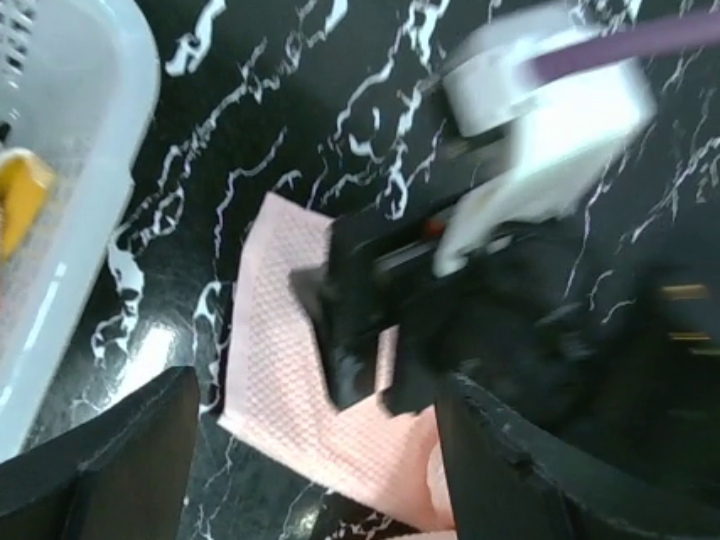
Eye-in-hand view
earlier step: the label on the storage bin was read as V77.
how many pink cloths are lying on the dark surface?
there's one pink cloth.
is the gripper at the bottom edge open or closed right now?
the gripper is open.
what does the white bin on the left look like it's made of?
white plastic
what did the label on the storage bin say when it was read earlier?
the label on the storage bin said V77.
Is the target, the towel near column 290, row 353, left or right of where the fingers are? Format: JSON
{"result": "left"}
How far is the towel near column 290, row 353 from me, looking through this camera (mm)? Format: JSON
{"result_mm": 368}
